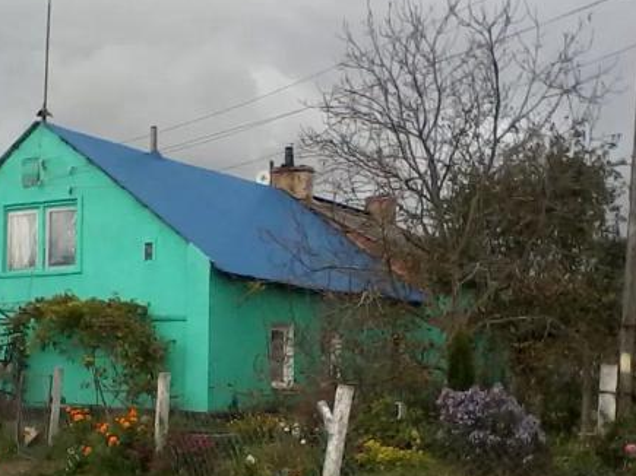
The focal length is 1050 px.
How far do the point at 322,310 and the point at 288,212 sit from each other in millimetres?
6319

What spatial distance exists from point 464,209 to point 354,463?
853 cm

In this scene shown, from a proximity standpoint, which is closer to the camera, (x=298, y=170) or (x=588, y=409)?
(x=588, y=409)

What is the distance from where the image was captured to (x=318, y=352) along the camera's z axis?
1657cm

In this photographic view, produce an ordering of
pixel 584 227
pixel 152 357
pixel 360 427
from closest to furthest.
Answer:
pixel 360 427 < pixel 152 357 < pixel 584 227

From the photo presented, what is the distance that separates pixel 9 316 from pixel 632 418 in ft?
40.6

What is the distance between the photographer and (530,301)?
64.0 ft

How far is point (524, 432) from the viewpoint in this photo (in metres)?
11.8

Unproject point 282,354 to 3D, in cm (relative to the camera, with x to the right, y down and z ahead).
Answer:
(-68, 227, 2034)

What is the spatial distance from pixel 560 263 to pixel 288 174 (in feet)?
26.0

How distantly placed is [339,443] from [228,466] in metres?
1.81

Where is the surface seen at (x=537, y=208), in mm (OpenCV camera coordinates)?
(3856, -521, 18708)

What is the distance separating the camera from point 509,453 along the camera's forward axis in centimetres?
1170

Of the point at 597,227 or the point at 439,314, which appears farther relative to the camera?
the point at 597,227

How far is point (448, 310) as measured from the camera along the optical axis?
17301 millimetres

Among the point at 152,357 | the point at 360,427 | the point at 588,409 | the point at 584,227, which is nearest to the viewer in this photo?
the point at 360,427

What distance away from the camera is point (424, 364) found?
52.3 ft

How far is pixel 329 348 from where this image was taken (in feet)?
51.8

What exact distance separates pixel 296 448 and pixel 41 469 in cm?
463

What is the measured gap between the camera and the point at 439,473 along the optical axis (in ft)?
33.7

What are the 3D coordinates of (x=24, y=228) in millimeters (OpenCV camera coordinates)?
(-6215, -203, 21892)

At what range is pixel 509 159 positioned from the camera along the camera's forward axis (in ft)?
58.5

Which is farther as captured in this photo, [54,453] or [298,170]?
[298,170]
